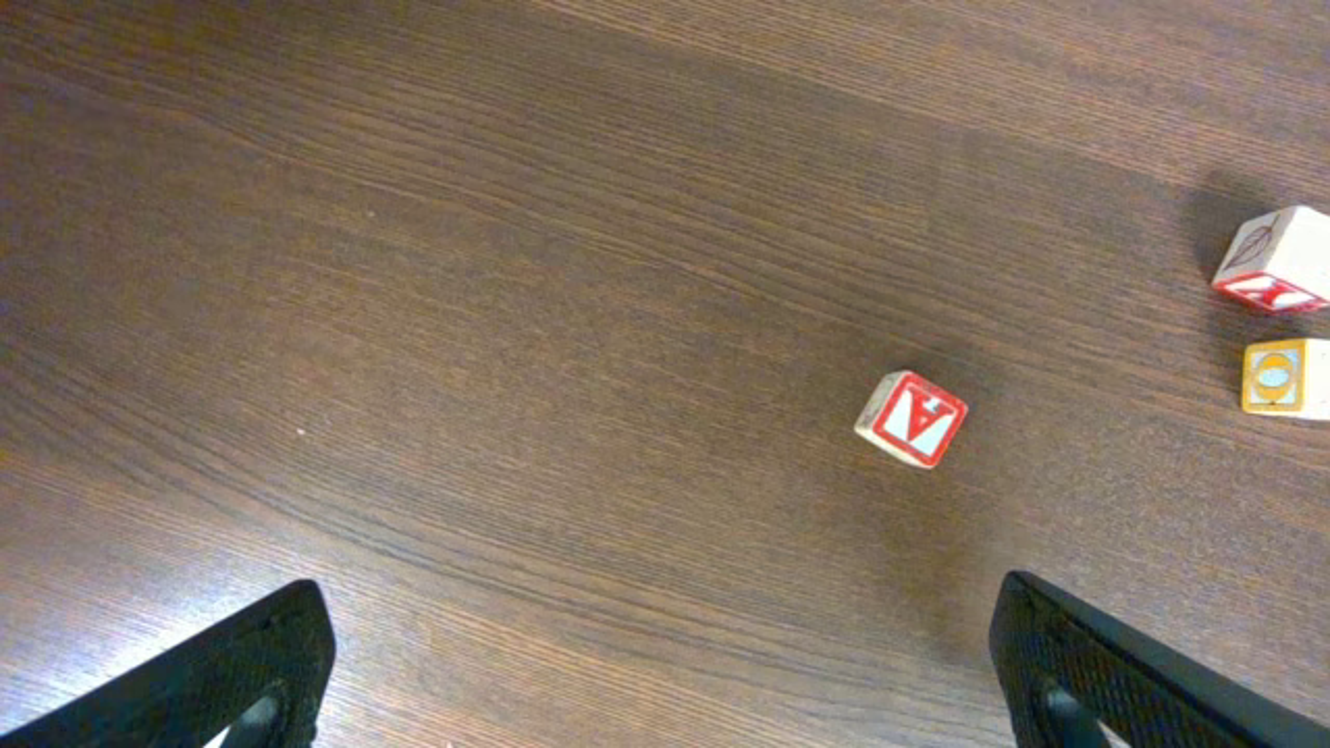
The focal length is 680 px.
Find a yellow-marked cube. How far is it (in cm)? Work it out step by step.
Position in the image: (1285, 364)
Edges: (1285, 341), (1285, 414)
Span in the image = 414 - 341 = 73 px
True span ≈ 3.0 cm
Depth = focal length · true span / span in the image = 680 · 3.0 / 73 = 27.9 cm
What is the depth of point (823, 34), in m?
0.315
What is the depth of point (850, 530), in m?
0.299
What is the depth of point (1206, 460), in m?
0.293
